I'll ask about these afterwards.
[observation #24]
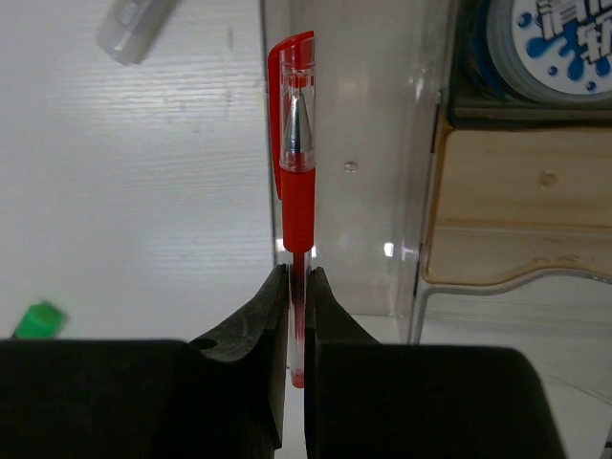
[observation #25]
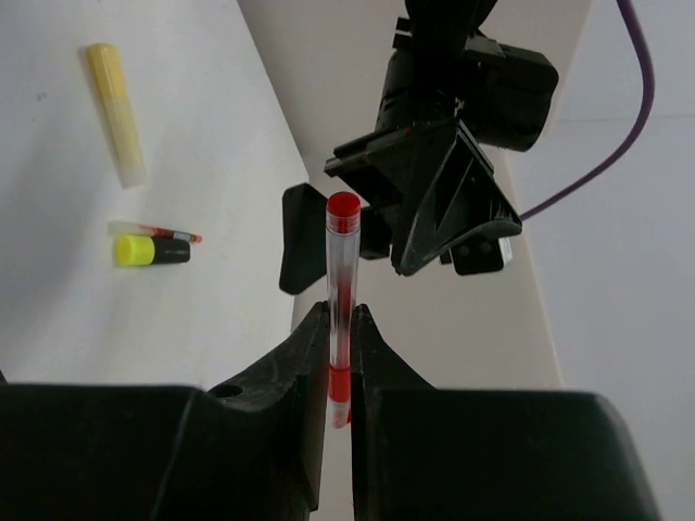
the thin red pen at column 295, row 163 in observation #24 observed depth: 109 millimeters
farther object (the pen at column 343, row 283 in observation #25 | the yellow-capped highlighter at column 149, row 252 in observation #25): the yellow-capped highlighter
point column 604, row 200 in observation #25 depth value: 900 millimeters
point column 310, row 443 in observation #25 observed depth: 74 millimeters
